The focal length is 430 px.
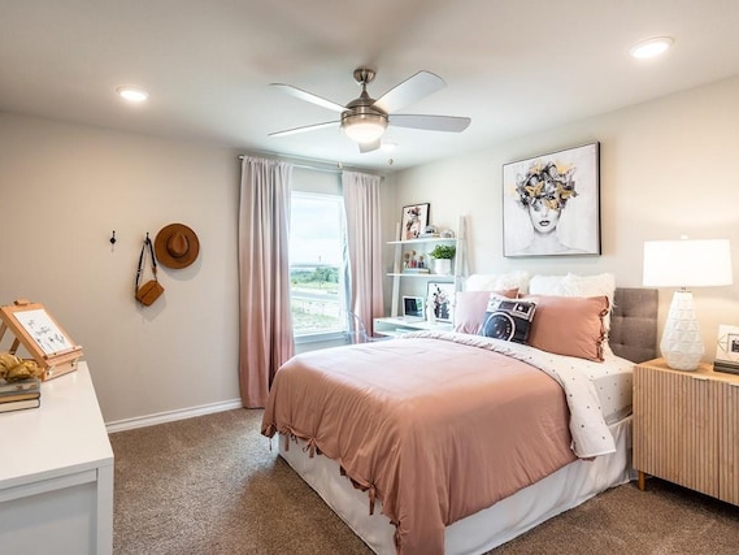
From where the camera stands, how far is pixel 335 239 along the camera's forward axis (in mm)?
4710

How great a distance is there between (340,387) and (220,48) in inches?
73.0

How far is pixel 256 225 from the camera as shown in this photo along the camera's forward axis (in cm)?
400

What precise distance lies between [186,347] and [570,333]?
10.1 ft

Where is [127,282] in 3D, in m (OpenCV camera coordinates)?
(-1.99, 0.04, 3.46)

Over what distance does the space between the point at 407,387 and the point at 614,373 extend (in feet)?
4.61

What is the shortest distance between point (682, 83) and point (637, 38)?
0.84 m

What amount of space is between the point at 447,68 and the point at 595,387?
200cm

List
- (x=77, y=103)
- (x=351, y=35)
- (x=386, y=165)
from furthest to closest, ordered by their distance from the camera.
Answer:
(x=386, y=165) → (x=77, y=103) → (x=351, y=35)

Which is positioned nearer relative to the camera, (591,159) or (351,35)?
(351,35)

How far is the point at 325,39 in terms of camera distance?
2069mm

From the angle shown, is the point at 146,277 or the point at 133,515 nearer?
the point at 133,515

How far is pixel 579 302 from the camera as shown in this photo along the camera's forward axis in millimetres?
2843

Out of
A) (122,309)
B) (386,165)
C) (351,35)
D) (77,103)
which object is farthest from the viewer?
(386,165)

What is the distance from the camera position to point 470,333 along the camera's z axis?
130 inches

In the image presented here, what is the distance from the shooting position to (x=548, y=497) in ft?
7.34

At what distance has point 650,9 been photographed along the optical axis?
1.87 meters

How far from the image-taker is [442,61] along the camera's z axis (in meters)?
2.33

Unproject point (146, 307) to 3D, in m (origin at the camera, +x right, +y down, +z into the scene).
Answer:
(-1.88, 0.25, 3.54)

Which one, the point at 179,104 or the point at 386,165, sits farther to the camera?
the point at 386,165

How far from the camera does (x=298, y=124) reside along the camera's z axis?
10.8 feet

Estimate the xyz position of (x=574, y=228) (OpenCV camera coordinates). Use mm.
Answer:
(1571, -379, 3311)

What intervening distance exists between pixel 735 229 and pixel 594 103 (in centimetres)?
117
